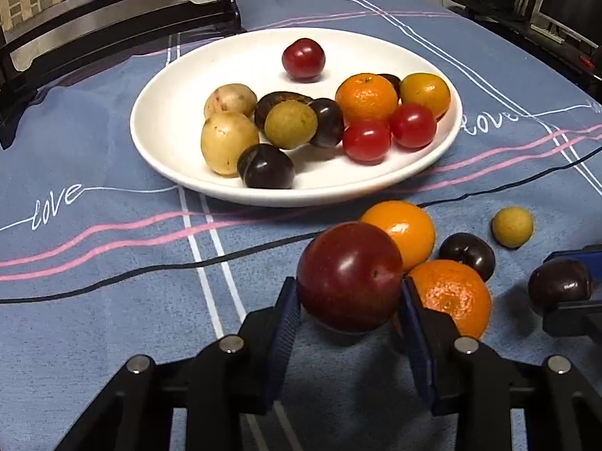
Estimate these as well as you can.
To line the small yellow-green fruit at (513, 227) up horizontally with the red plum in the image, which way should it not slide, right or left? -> right
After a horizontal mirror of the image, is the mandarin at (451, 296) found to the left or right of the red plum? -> left
